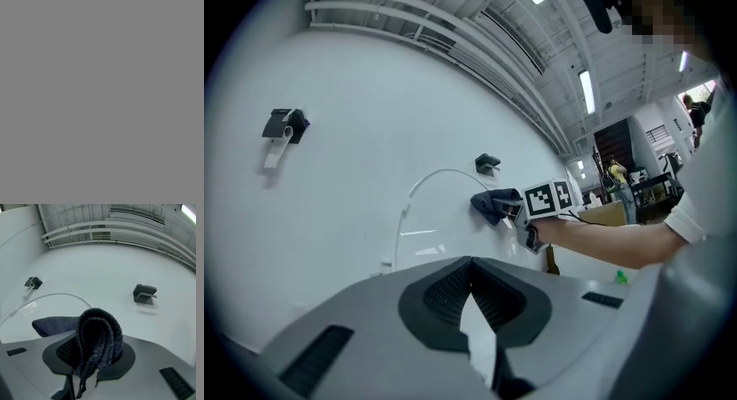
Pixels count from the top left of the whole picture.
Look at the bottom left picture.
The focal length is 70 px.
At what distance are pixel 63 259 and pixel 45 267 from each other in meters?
0.33

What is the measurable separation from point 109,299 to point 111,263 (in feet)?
1.79

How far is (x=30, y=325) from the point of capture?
0.36 meters

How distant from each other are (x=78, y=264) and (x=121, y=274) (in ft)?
1.78

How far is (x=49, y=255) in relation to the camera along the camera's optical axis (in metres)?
1.13

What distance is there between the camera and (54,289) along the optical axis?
0.55 m

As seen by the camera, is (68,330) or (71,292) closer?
(68,330)

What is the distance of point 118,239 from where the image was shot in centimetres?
115.7

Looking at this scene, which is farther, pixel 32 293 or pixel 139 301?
pixel 32 293

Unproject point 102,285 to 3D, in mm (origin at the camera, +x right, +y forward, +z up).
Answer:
(42, 567, 142)

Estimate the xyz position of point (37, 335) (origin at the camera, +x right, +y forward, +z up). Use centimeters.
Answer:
(-40.9, 33.5, -24.3)

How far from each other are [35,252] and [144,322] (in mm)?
2476

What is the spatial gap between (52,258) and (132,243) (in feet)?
5.54

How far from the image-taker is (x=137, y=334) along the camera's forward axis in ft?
1.20

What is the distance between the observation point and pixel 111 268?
0.70 metres

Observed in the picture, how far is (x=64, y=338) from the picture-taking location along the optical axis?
7.3 centimetres

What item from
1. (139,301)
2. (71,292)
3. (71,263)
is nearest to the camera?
(139,301)

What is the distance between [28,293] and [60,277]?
388 mm

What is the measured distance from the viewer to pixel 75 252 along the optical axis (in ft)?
3.44

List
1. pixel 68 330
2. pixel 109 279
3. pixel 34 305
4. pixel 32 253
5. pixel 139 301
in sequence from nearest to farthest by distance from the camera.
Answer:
pixel 68 330 → pixel 34 305 → pixel 139 301 → pixel 109 279 → pixel 32 253

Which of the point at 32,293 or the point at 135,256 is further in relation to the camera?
the point at 135,256

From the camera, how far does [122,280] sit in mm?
599

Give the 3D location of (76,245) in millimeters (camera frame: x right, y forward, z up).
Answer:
(-528, 1344, 1459)
